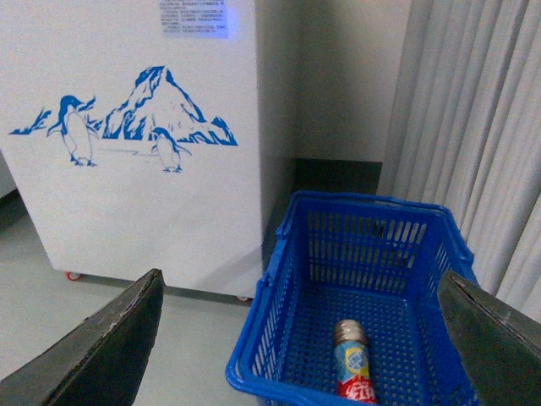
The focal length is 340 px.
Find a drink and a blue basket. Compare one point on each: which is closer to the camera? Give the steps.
Drink: at (354, 369), depth ≈ 56.8 cm
Blue basket: at (254, 354), depth ≈ 41.7 cm
Compare the depths: 41.7 < 56.8
Answer: blue basket
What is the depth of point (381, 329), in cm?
68.6
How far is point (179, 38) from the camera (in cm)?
46.7
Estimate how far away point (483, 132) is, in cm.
54.0
